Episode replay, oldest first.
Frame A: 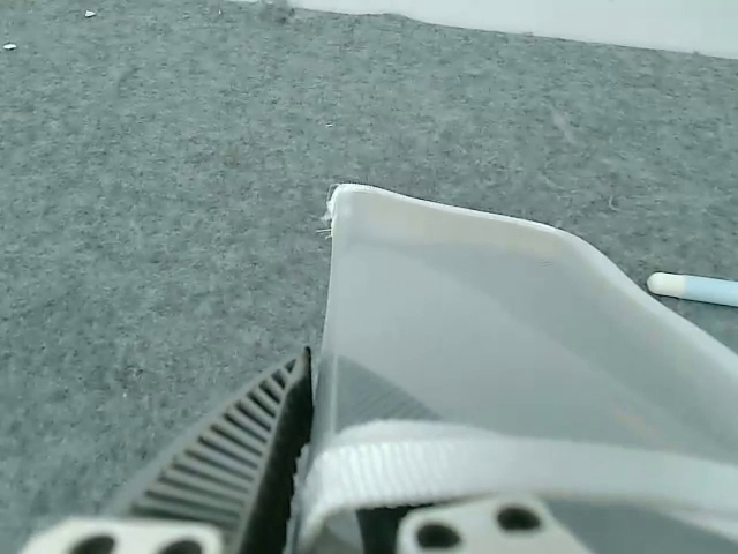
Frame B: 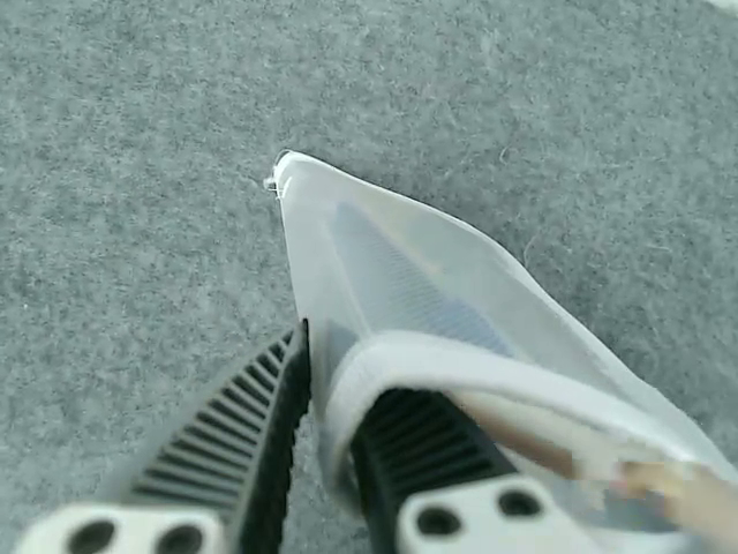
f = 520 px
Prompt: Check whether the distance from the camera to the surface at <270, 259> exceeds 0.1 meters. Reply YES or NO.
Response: YES

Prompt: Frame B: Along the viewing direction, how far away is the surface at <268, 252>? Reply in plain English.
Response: I'd say 0.268 meters.

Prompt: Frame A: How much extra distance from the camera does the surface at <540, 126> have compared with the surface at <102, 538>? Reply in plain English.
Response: The gap is 0.282 meters.

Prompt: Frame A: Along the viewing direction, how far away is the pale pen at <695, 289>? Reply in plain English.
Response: The camera is 0.271 meters from the pale pen at <695, 289>.

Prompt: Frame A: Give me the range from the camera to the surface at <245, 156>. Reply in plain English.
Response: Maybe 0.327 meters.

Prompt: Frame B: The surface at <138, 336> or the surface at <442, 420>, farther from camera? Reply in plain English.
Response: The surface at <138, 336> is farther.

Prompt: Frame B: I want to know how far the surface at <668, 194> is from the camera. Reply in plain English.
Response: It's 0.312 meters away.

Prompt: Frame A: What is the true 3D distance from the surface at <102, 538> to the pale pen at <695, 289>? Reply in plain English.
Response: Around 0.290 meters, point to point.

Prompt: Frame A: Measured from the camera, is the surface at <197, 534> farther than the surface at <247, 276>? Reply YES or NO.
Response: NO

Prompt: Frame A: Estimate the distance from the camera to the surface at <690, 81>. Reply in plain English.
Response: Roughly 0.376 meters from the viewpoint.

